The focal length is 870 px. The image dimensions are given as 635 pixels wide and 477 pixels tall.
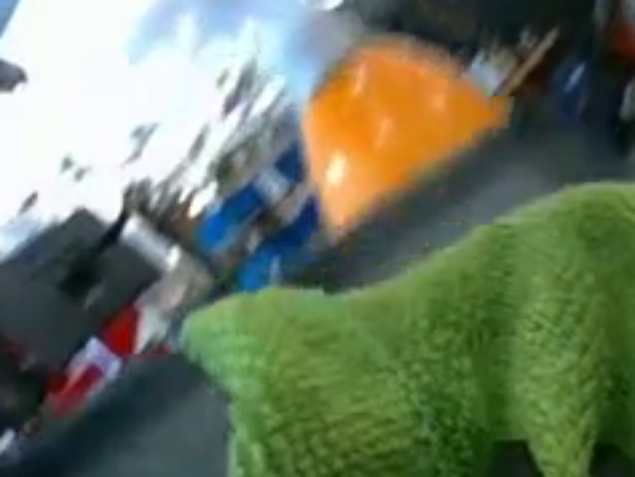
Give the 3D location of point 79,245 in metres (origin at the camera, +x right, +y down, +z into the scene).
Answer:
(-0.802, 0.035, 3.216)

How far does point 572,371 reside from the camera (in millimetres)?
94

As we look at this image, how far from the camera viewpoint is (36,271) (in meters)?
3.099

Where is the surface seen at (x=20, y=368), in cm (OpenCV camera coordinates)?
(-91.2, 41.7, 290.0)

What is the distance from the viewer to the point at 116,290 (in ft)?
10.468

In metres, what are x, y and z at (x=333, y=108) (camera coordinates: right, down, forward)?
(0.007, -0.044, 0.312)

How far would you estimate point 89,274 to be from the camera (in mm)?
3174

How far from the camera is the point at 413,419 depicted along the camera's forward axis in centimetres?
9.6

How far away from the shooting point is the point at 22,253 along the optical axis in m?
3.113

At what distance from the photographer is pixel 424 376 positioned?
0.101 meters

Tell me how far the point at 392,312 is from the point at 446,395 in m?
0.013

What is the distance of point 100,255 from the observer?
3227mm

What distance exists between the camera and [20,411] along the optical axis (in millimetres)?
2867
